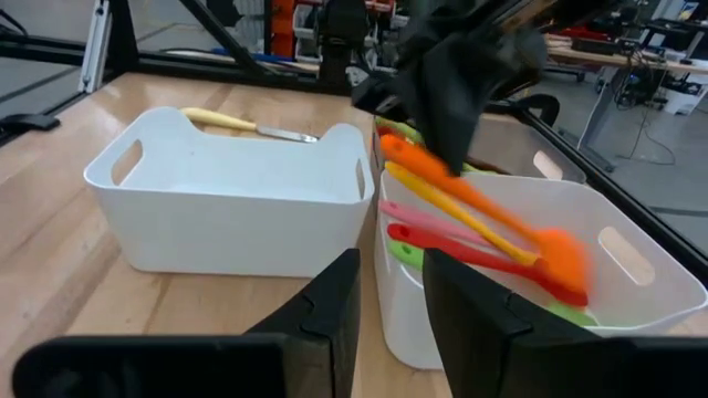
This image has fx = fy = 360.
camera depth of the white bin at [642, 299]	9.9 inches
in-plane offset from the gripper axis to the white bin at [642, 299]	7.6 inches to the right, 3.9 inches down
